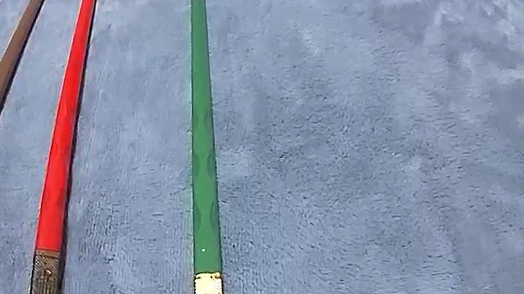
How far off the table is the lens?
120 mm

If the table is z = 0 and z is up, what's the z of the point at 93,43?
0 mm

